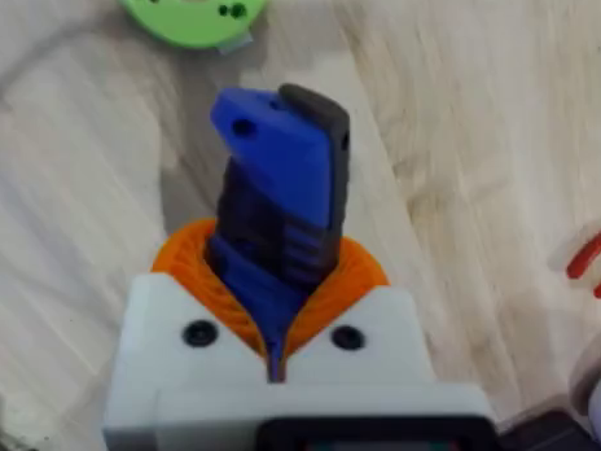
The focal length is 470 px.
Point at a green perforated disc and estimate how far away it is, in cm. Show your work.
Location: (194, 23)
Endpoints: (134, 16), (257, 16)
Span in the image = 257 - 134 = 123 px
Physical span ~ 7.0 cm
Depth = focal length * physical span / span in the image = 470 * 7.0 / 123 = 26.7 cm
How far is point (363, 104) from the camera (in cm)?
33.5
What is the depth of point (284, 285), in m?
0.169
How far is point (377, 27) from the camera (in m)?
0.317
